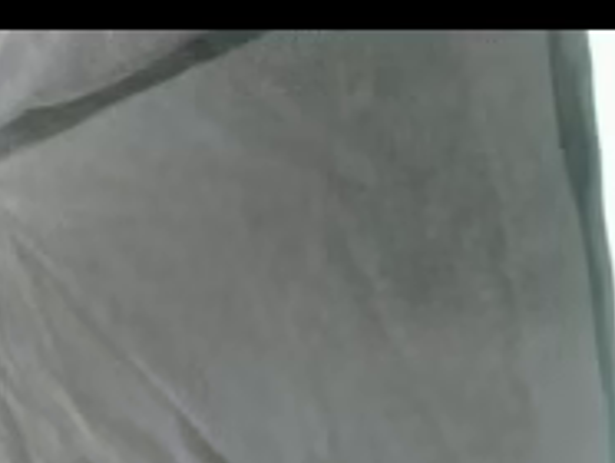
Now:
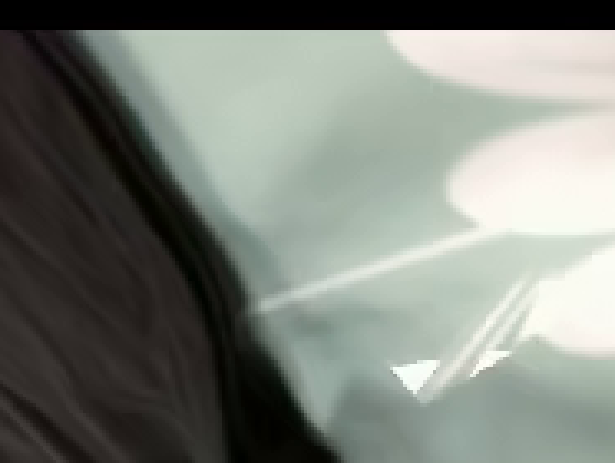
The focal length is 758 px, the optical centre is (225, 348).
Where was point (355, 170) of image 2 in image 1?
out of view
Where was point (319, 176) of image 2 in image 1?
out of view
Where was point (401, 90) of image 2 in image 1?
out of view
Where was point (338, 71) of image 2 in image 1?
out of view
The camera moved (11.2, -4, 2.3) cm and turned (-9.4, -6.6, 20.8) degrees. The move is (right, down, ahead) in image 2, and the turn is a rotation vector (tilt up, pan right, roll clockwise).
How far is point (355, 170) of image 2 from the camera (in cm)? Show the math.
In image 1: out of view, so can't triangulate
Depth ≈ 11.9 cm
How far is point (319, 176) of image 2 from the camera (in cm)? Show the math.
In image 1: out of view, so can't triangulate
Depth ≈ 12.5 cm
